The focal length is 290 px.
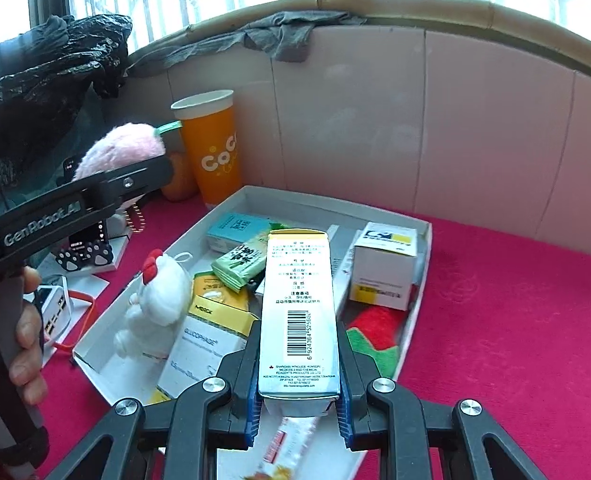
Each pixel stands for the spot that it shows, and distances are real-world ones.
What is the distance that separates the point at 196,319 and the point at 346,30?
0.346m

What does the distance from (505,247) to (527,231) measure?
5.8cm

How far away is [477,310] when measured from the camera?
24.4 centimetres

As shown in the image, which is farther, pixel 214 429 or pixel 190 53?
pixel 190 53

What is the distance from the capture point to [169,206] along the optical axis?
449 mm

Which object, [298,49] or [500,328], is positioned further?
[298,49]

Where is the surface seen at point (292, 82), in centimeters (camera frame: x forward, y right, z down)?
(34.5, -0.4, -20.8)

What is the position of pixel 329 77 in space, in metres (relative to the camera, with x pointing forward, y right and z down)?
(0.325, 0.042, -0.205)

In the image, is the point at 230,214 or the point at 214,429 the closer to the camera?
the point at 214,429

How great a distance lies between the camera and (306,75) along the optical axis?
333mm

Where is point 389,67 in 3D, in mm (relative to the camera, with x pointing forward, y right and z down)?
(288, 109, -205)

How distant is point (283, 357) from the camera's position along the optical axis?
0.275ft

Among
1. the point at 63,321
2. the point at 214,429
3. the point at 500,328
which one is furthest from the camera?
the point at 63,321

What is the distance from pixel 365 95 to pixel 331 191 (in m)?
0.152

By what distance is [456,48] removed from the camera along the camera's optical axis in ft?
0.784

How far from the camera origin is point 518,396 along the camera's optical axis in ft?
0.541

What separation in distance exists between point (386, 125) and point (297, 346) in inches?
12.78

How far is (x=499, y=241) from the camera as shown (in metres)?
0.320

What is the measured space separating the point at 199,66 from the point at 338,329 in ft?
1.431

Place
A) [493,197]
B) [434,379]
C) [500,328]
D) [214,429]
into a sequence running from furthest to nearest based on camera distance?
[493,197]
[500,328]
[434,379]
[214,429]

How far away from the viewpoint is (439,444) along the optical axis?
0.059m

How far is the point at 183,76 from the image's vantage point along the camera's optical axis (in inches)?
15.43

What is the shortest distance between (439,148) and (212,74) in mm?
333
